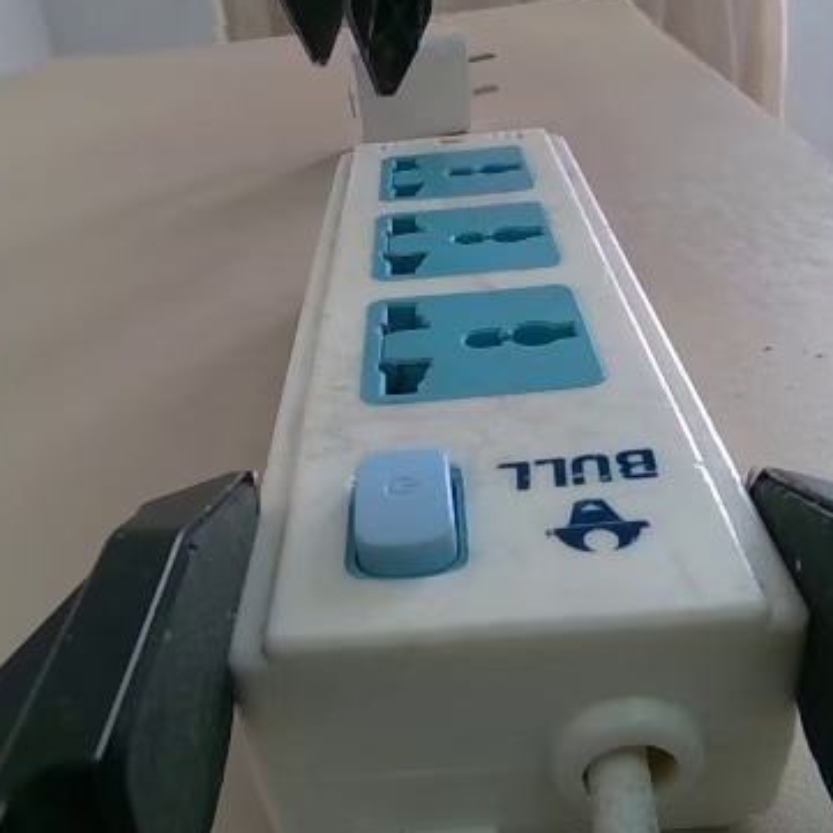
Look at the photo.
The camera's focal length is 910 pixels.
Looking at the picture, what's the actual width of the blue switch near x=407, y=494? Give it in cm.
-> 1.1 centimeters.
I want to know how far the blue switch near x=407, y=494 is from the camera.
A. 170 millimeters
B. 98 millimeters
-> B
